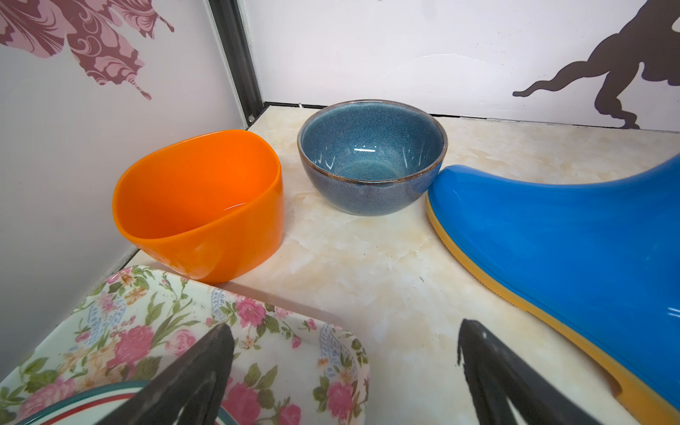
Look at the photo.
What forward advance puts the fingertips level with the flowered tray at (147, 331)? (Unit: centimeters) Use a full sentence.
The approach depth from the fingertips to the flowered tray at (147, 331) is about 5.3 centimetres.
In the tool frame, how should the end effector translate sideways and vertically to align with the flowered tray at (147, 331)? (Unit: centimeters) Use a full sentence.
In the gripper frame, pointing the fingers straight at the flowered tray at (147, 331) calls for a shift of 14.2 centimetres left and 6.8 centimetres down.
